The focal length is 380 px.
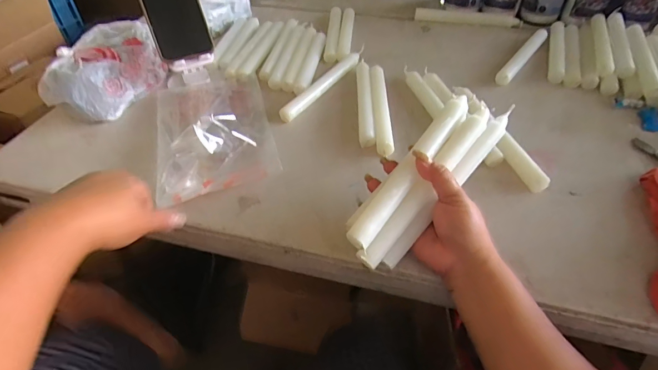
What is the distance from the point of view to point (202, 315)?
3.408 feet

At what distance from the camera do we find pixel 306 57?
66.6 centimetres

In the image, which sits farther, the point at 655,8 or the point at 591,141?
the point at 655,8

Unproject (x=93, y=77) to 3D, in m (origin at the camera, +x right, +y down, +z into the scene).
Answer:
(-0.345, -0.158, 0.560)

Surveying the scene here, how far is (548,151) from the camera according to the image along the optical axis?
0.486 meters

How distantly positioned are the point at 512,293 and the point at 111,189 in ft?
1.134

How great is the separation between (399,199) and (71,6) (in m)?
2.149

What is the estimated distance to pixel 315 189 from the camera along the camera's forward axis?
1.512 ft

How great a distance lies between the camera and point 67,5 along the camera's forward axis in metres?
1.812

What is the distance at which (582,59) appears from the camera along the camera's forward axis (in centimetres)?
62.3

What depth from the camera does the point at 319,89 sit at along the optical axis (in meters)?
0.604

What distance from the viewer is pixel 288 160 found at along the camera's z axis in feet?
1.593

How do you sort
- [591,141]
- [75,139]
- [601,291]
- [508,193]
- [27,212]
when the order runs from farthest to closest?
[75,139] > [591,141] > [508,193] > [601,291] > [27,212]

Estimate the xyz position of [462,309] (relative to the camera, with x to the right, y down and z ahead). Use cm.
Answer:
(12.1, 11.3, 34.7)

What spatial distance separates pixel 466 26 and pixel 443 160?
496 mm

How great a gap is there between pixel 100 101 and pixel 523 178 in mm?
593

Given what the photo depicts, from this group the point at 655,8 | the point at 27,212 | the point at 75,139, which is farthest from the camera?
the point at 655,8

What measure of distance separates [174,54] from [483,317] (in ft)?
1.776

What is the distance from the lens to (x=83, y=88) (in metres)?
0.552

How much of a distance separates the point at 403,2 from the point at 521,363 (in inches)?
32.43

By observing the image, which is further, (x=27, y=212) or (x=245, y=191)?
(x=245, y=191)

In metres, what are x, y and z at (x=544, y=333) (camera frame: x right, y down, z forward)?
(0.177, 0.122, 0.314)
